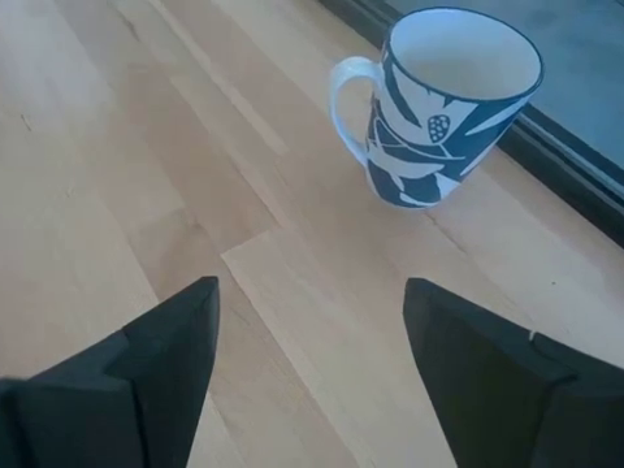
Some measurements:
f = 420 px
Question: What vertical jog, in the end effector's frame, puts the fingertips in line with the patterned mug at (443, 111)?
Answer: Should be 3.9 centimeters up.

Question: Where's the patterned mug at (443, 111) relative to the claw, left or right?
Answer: It's right for the patterned mug at (443, 111).

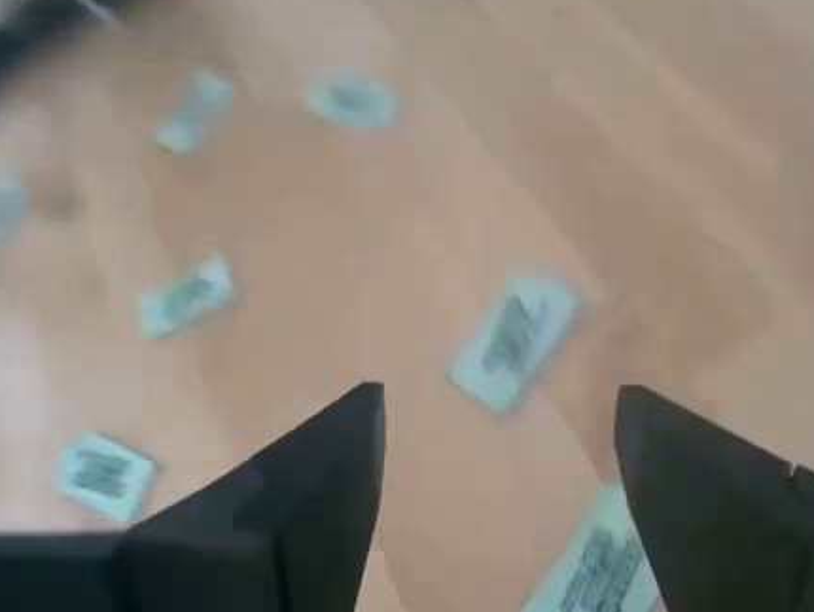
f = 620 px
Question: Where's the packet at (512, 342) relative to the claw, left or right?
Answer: It's right for the packet at (512, 342).

